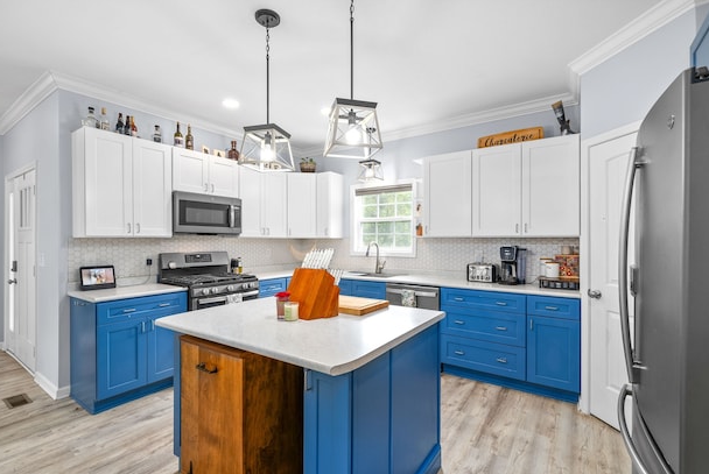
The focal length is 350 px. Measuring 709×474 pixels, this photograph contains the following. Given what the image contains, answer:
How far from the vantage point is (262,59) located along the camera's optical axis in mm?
2763

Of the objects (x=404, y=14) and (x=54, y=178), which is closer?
(x=404, y=14)

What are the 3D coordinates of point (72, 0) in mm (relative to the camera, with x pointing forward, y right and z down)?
(2100, -1671, -1404)

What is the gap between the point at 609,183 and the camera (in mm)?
2526

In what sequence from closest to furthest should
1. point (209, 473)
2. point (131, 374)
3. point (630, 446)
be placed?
1. point (630, 446)
2. point (209, 473)
3. point (131, 374)

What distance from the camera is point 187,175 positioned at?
12.3ft

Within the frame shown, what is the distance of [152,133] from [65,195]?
1.04 m

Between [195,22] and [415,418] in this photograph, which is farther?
[195,22]

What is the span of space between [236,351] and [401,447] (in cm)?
95

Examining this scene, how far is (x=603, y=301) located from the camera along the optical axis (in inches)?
102

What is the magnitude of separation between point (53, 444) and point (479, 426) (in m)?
3.01

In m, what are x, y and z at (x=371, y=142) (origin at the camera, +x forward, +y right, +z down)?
(1.90, 0.09, -0.51)

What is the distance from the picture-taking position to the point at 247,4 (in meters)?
2.10

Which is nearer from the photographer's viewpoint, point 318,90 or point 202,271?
point 318,90

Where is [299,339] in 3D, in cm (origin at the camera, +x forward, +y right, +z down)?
(158, -25, 47)

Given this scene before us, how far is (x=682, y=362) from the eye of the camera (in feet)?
2.71

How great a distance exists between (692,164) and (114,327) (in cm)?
356

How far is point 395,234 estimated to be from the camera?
475cm

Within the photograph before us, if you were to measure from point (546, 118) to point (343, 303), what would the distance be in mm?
2960

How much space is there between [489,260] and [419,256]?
2.92 ft

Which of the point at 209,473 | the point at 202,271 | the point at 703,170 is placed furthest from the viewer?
the point at 202,271

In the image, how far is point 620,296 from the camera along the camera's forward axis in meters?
1.20

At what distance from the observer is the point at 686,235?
820 millimetres
